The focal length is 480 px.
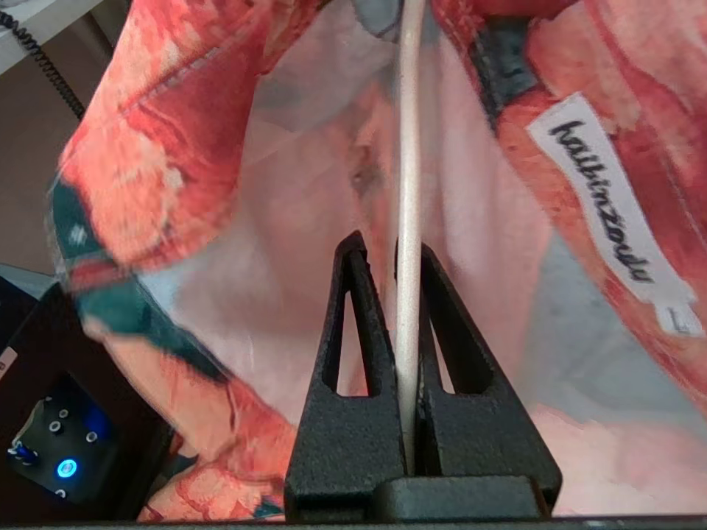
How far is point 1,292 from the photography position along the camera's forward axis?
23.7 cm

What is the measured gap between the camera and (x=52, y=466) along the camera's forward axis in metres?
0.377

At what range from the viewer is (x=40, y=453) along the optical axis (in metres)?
0.382

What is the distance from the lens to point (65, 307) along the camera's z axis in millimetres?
272

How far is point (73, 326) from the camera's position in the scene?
0.926 ft
